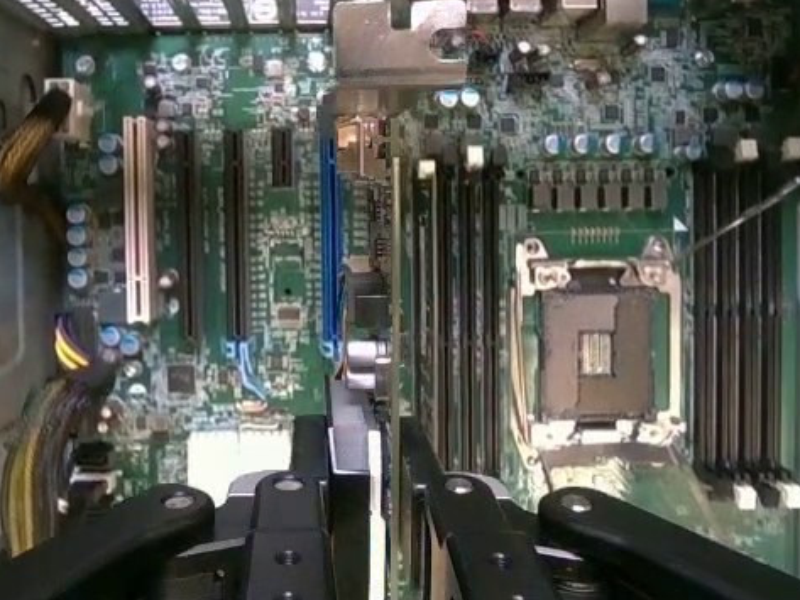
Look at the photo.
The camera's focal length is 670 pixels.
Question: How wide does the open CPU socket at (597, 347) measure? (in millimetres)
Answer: 76 millimetres, roughly.

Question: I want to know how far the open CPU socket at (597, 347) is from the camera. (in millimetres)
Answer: About 291 millimetres from the camera.

